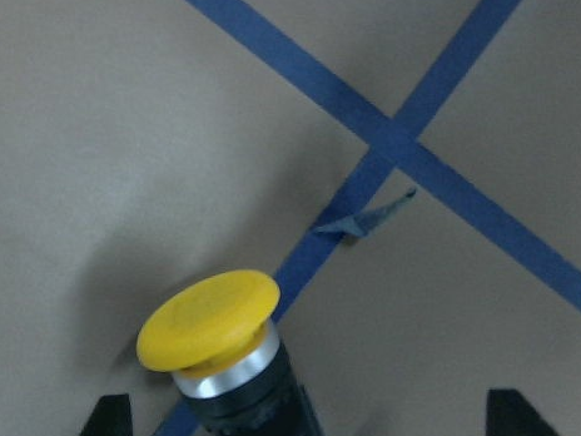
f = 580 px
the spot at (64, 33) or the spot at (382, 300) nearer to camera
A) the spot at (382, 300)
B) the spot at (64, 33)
B
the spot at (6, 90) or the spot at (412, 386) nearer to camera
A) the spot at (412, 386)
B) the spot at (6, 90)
B
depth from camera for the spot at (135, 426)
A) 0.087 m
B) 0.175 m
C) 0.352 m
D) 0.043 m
B
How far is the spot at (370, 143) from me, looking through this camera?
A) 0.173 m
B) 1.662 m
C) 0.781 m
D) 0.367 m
A
